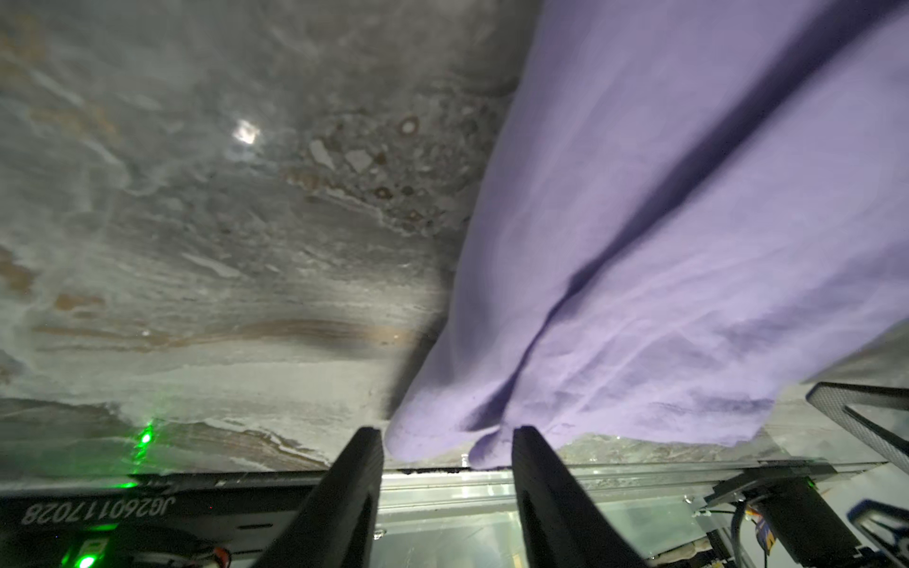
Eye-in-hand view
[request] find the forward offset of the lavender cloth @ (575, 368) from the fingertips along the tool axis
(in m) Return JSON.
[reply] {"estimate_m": 0.026}
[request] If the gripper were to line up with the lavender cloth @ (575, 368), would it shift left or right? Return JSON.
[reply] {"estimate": "right"}
